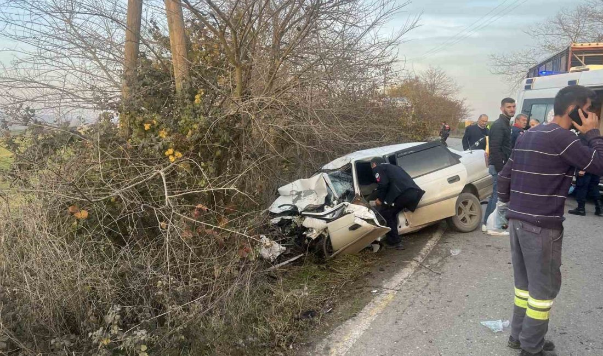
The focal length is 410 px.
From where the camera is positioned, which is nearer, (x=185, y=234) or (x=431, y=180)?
(x=185, y=234)

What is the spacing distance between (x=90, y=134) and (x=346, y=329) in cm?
367

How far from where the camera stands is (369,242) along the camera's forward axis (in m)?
5.41

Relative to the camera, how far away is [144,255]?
13.5ft

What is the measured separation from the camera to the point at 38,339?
3.06m

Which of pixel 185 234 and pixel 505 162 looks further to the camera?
pixel 505 162

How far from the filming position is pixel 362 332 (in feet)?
12.0

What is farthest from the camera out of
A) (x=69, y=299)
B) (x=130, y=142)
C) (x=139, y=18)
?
(x=139, y=18)

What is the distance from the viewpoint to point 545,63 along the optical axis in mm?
13945

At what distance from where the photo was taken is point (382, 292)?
4.52m

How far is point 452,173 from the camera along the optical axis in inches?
253

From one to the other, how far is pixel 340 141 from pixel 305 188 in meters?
1.04

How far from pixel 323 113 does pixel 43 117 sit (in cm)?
376

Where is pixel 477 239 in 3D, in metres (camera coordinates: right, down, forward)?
(2.65, 0.93, 6.25)

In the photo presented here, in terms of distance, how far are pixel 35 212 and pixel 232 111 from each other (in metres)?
2.45

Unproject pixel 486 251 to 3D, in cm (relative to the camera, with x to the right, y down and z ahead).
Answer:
(251, 100, 562)

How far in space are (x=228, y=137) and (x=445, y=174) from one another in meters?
3.37

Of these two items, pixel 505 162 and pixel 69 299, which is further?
pixel 505 162

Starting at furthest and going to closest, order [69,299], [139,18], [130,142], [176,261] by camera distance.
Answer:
[139,18]
[130,142]
[176,261]
[69,299]

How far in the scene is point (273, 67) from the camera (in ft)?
21.5

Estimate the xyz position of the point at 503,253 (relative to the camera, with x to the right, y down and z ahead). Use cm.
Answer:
(268, 100, 548)

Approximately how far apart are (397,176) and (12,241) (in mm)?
4447

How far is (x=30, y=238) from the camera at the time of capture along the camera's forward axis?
12.1ft
